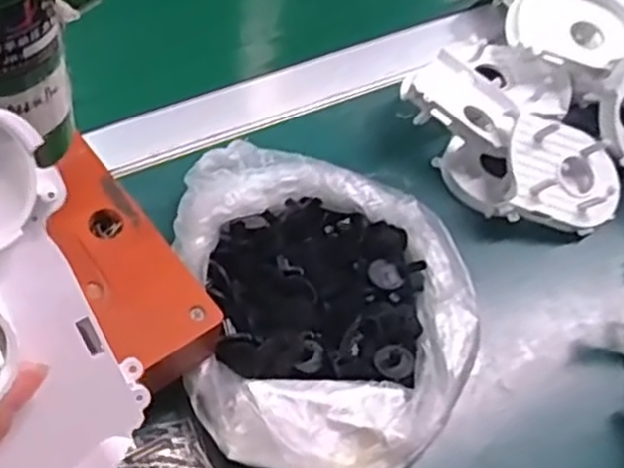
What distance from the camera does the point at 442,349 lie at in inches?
16.33

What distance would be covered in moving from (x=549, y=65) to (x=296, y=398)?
1.021 feet

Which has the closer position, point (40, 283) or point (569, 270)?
point (40, 283)

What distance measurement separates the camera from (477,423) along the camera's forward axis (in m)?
0.423

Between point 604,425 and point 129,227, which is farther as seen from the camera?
point 604,425

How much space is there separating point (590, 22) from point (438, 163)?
149 mm

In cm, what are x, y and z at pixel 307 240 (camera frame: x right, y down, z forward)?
(-0.5, 0.4, 43.7)

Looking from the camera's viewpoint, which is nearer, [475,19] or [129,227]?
[129,227]

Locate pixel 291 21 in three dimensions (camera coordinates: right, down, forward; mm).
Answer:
(-39, -344, 1217)

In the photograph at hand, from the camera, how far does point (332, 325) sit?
41.5cm

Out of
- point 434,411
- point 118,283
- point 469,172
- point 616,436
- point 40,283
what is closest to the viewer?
point 40,283

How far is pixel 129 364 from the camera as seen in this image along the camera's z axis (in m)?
0.194

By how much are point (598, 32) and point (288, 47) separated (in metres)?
0.753

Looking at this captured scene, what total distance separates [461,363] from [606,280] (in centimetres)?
13.9

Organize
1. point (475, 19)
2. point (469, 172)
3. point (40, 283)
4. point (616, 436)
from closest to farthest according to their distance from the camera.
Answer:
point (40, 283), point (616, 436), point (469, 172), point (475, 19)

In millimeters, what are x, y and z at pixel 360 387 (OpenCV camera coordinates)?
(22, 77, 383)

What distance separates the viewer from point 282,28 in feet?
4.024

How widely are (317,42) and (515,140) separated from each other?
0.802 metres

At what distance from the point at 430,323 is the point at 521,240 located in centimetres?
11.0

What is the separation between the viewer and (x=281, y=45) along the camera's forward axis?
4.101 feet

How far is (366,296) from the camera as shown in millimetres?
438

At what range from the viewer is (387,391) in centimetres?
38.7

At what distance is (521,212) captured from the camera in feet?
1.569
